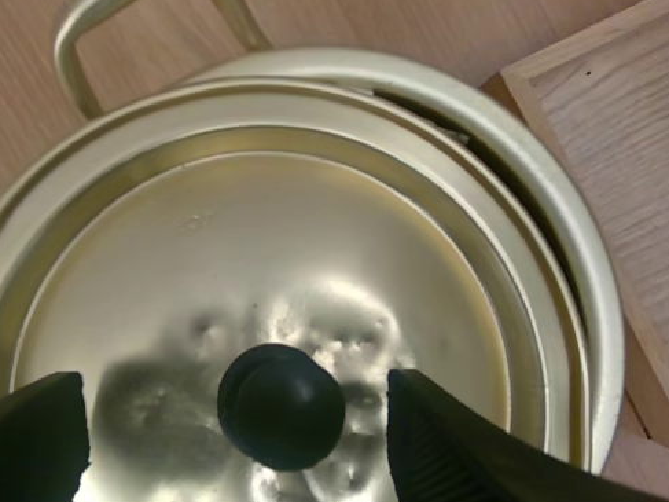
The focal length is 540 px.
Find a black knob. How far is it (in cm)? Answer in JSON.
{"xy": [280, 403], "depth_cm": 11.7}
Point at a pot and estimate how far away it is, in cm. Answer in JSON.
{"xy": [335, 204], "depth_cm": 15.0}
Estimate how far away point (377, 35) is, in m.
0.225
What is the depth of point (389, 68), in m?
0.152
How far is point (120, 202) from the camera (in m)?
0.145
